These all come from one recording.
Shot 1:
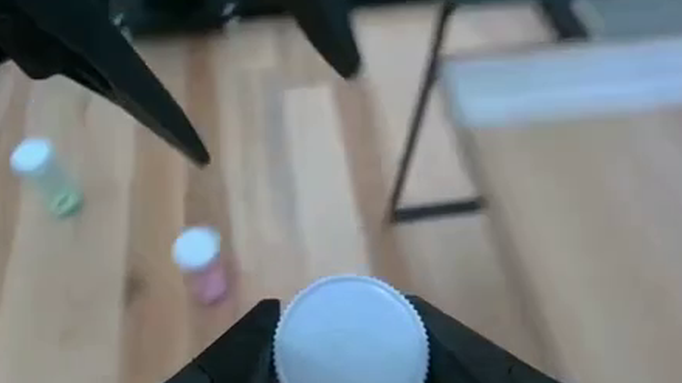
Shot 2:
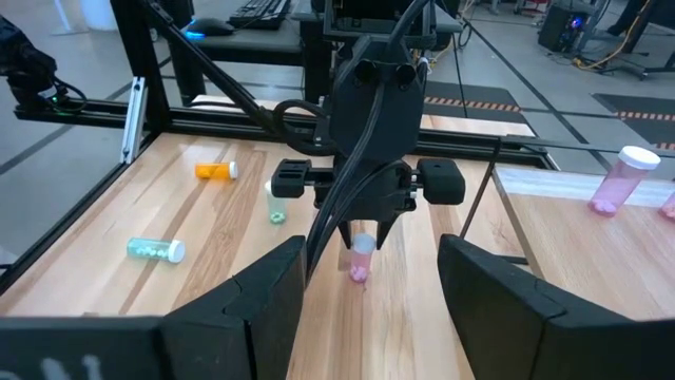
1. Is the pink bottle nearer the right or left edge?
right
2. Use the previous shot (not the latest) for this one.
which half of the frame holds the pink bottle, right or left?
left
